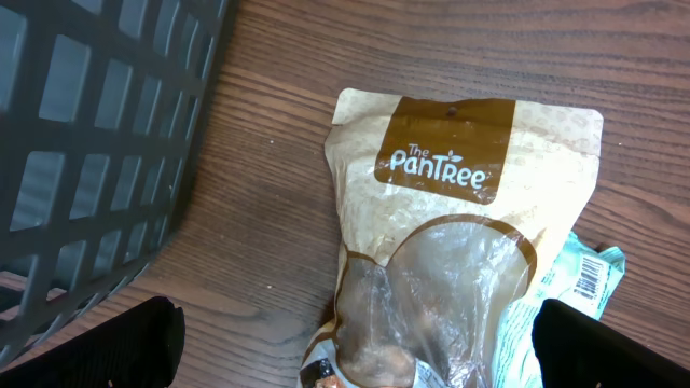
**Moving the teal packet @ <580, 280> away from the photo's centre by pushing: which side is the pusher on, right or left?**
Left.

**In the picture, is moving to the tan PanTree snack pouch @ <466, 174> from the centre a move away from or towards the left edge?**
Away from.

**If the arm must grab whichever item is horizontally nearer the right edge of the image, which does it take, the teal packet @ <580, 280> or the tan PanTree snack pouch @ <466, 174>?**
The teal packet.

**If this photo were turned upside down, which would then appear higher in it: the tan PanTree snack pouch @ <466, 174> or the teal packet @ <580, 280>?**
The teal packet.

